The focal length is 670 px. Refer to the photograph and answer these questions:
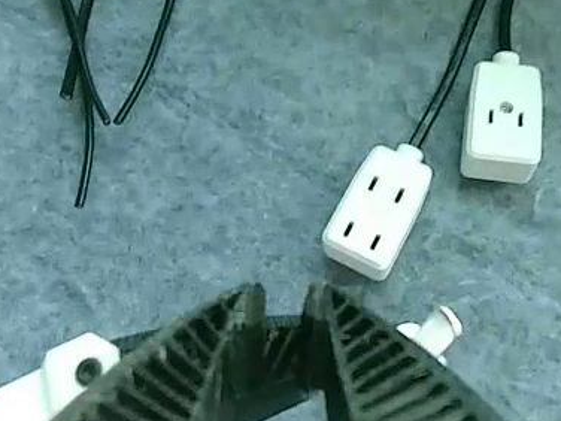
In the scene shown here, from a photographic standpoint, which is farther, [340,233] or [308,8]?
[308,8]

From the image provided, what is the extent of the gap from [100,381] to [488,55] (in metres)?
0.244

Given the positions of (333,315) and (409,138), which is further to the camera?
(409,138)

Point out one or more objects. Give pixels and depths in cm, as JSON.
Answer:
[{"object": "white double outlet socket", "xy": [379, 208], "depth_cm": 26.1}]

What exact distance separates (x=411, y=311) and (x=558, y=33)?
138 millimetres

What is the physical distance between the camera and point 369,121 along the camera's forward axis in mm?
292

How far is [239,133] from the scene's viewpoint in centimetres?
30.0

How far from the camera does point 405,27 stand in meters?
0.300

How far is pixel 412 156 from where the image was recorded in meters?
0.265

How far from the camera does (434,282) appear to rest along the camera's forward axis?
27.2 cm

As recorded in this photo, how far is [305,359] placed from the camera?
125 mm

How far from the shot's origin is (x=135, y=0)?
32.5 centimetres

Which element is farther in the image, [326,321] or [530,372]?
[530,372]

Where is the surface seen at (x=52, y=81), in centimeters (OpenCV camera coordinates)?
(-10.7, -6.1, 32.1)

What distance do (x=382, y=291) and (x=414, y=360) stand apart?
17.2cm

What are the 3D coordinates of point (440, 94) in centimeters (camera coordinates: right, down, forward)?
(7.0, -5.0, 28.8)

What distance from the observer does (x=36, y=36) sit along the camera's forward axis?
0.329 metres

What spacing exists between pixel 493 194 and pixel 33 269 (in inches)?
7.88
